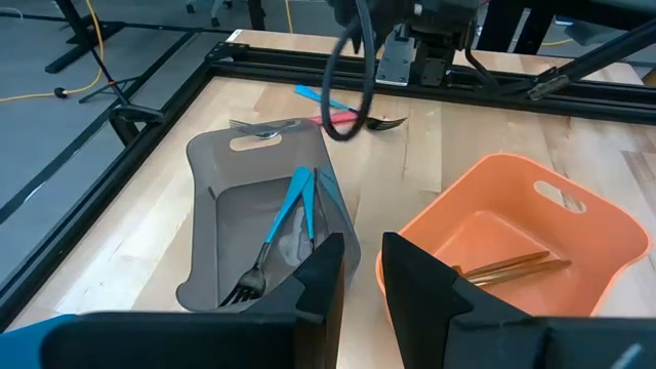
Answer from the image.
[request] Which has the larger distance to the camera, the grey bin at (205, 195) or the point at (529, 178)?
[reply] The grey bin at (205, 195).
[request] Could you check if the point at (195, 269) is closer to the camera than 10 cm? Answer yes or no.
[reply] No.
[request] quick q: the orange bin at (574, 214) under 40 cm from the cam? Answer yes or no.
[reply] Yes.
